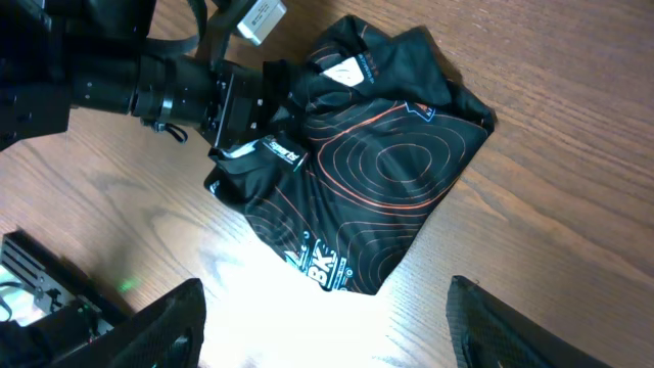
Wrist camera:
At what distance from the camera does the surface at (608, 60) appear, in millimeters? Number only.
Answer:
261
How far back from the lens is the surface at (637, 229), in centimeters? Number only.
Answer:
27.2
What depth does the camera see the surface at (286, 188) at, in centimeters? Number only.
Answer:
35.3
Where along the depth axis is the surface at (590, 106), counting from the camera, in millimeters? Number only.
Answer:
270
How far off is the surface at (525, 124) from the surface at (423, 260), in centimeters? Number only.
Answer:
15.7
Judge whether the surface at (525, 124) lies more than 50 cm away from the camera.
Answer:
No.
